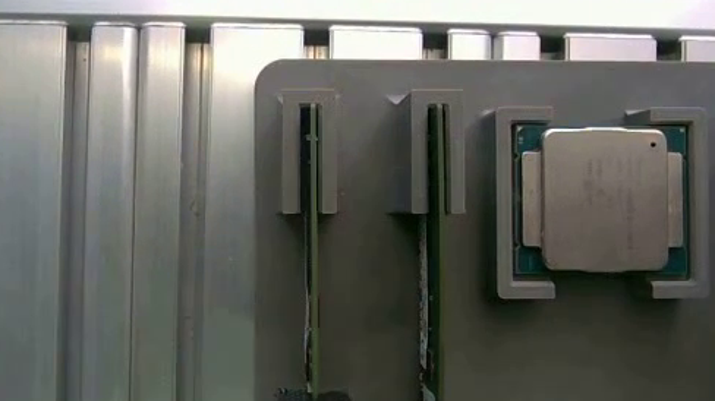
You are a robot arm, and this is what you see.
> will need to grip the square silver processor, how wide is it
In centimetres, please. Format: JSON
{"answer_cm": 3.8}
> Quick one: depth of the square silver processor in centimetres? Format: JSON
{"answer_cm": 17.1}
